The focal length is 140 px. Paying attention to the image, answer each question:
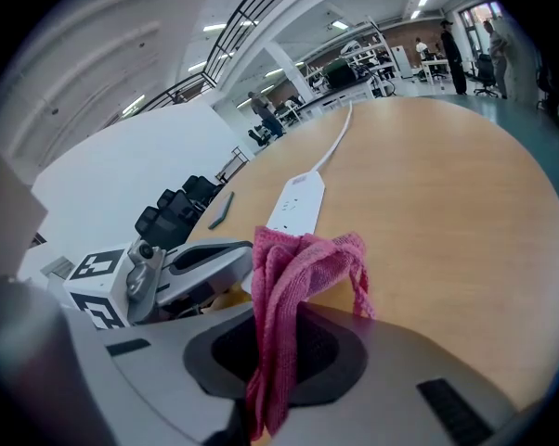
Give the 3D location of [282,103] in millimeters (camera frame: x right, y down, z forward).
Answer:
(169, -6160, 6052)

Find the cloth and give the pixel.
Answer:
[300,267]

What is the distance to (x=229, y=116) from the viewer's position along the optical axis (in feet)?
14.796

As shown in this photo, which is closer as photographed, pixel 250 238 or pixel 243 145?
pixel 250 238

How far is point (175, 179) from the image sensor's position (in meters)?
2.129

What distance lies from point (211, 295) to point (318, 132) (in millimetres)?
521

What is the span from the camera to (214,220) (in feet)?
1.478

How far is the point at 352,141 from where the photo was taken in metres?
0.265

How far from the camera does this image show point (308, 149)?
0.370 m

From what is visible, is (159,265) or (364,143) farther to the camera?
(364,143)

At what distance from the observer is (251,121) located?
5268 millimetres

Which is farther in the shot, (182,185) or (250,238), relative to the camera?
(182,185)

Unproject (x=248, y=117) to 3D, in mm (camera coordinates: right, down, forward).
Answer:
(-1314, -4536, 5194)

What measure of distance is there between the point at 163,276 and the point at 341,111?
2.255 feet

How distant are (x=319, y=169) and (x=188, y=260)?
0.888 feet

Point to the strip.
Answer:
(299,202)

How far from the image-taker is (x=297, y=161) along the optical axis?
0.359m

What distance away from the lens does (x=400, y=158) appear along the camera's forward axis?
6.27 inches

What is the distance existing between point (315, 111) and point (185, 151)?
3.429 meters
